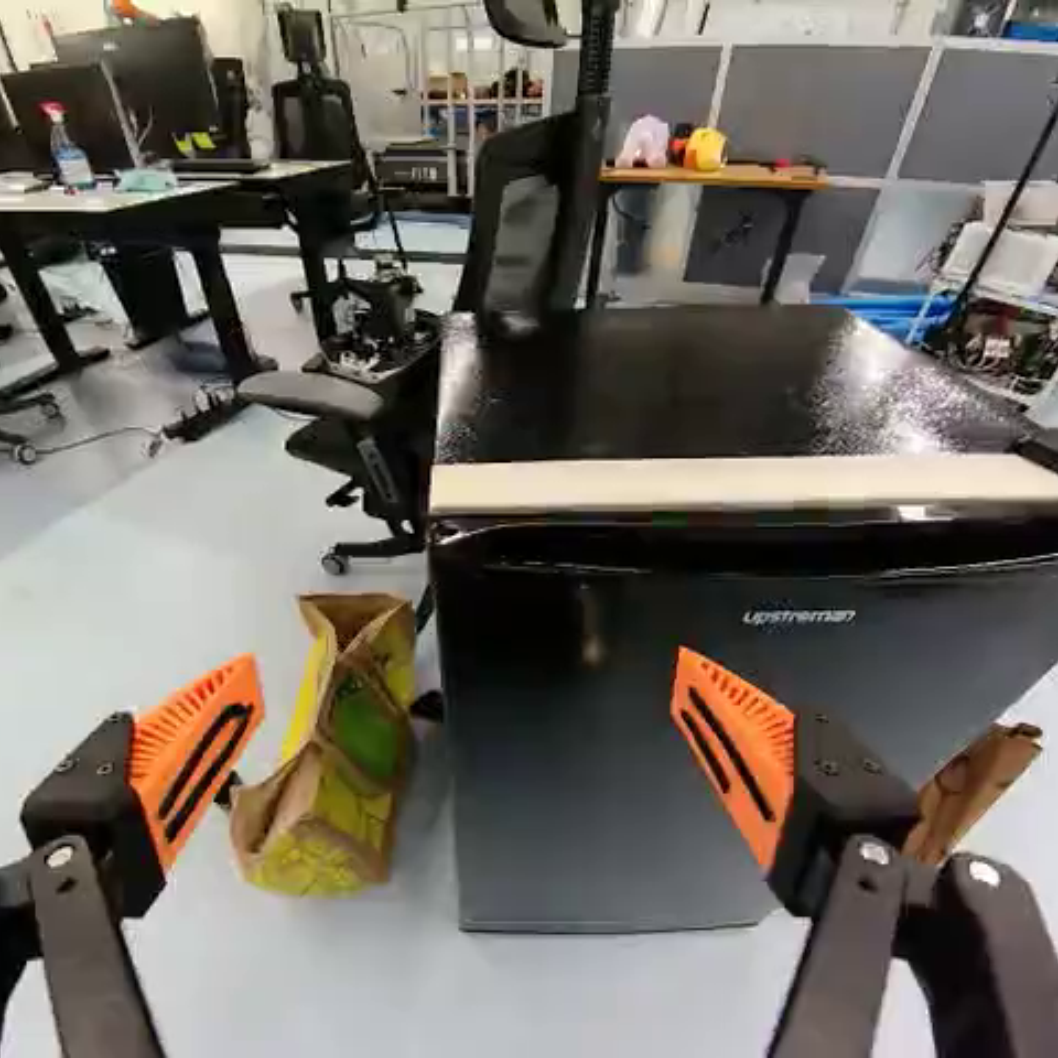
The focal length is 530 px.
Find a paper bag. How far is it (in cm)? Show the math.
Location: (327, 774)
Endpoints: (296, 893), (364, 594)
Apparent size = sqrt((364 - 296)^2 + (893 - 594)^2) = 307 px
Physical size: about 48.2 cm
Distance = focal length * physical size / apparent size = 530 * 48.2 / 307 = 83.2 cm
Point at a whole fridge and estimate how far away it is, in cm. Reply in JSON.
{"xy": [640, 378], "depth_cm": 45.7}
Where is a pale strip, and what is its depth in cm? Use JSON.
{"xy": [752, 483], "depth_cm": 33.1}
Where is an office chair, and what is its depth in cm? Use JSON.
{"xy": [523, 221], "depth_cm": 73.0}
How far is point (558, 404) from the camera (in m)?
0.42
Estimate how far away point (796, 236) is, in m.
2.65
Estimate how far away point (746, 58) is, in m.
2.30
